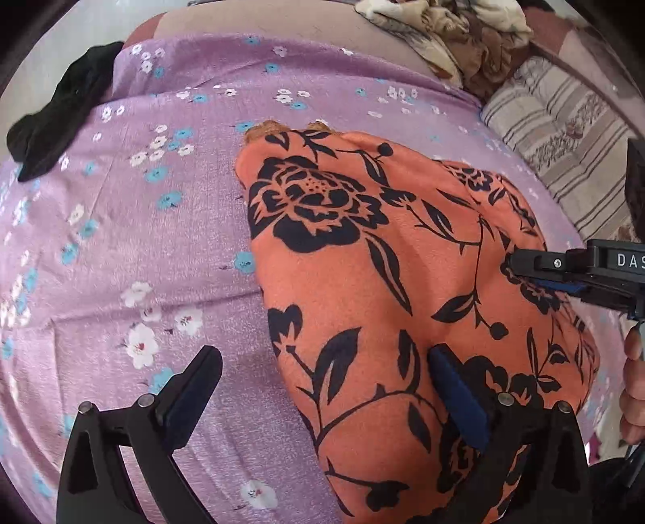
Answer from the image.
Q1. Could you estimate how far pixel [325, 152] is from the camera?
A1. 0.141 meters

Q2. Are the camera and pixel [175, 93] separated by more than 0.55 meters? Answer yes or no.
A2. no

Q3. How far off is pixel [173, 200] from whoever took this picture?
A3. 0.168 meters

Q4. Distance of pixel [436, 100] from camera < 0.2 meters? Answer yes or no.
A4. no

Q5. Is pixel [315, 143] more in the foreground than pixel [311, 218]? Answer yes or no.
A5. no

Q6. Tell me the distance between pixel [315, 143] and pixel [444, 221].
A6. 0.092 meters

Q7. From this vantage point, how far off is pixel [444, 221]?
A7. 0.124 meters

